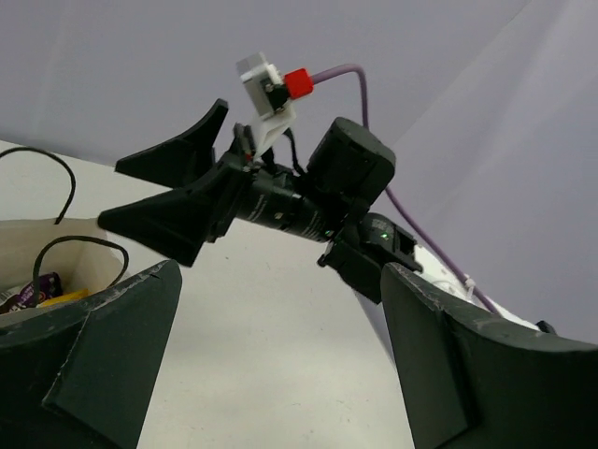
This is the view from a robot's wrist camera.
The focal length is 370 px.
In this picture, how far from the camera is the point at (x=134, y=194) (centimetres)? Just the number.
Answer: 76.1
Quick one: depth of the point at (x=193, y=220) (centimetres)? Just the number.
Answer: 28.3
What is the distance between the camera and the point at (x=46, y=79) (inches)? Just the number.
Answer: 24.1
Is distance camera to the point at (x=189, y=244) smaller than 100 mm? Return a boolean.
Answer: false
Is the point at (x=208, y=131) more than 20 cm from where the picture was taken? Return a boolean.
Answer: true
